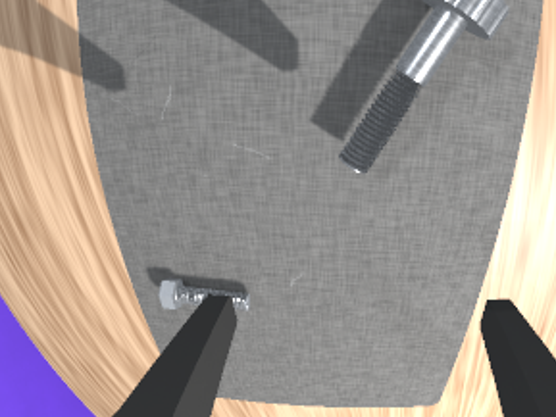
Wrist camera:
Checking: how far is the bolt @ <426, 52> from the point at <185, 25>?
Approximately 4.5 inches.
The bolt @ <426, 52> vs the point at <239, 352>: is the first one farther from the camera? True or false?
False.
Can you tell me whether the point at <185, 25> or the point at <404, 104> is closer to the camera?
Going with the point at <404, 104>.
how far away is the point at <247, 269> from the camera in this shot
Its depth is about 9.1 inches.
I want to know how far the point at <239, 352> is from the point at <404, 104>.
It's about 8.6 inches.
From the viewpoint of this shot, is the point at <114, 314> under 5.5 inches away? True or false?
False.
